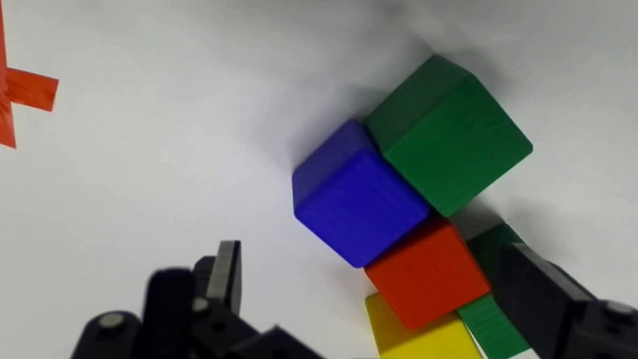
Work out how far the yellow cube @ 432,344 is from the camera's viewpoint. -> Close to 266 millimetres.
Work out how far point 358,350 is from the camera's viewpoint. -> Close to 331 millimetres.
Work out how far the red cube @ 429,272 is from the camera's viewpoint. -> Close to 245 millimetres.
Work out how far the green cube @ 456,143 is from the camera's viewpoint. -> Close to 217 millimetres.
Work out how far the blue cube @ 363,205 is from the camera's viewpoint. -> Close to 226 millimetres.
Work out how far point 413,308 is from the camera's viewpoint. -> Close to 254 millimetres.
